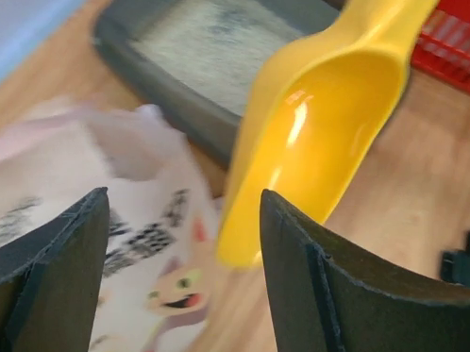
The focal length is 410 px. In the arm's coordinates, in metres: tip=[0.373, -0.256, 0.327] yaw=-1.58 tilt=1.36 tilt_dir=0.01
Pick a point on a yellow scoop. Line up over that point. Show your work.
Yellow scoop: pixel (328, 84)
Where the gripper would land: (198, 281)
Offset right in the image ~ 0.060 m
Offset up in the image ~ 0.049 m
Image right, in the arm's axes = (cos(yaw), sin(yaw)) = (cos(-1.58), sin(-1.58)) = (-0.009, -1.000)
Image up, in the arm's axes = (-sin(yaw), cos(yaw)) = (1.000, -0.009)
Move = offset right * image right + offset up * image up = 0.060 * (-0.009, -1.000) + 0.049 * (1.000, -0.009) = (0.048, -0.060) m
Target = tip + move = (0.373, -0.256) + (0.048, -0.060) = (0.421, -0.316) m
Length of the move = sqrt(0.048**2 + (-0.060)**2) = 0.077 m
Lined up already (within 0.02 m)? 0.077 >= 0.02, so no
